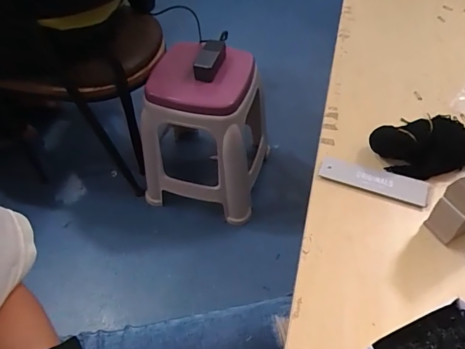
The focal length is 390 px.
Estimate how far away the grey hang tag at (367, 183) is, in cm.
46.9
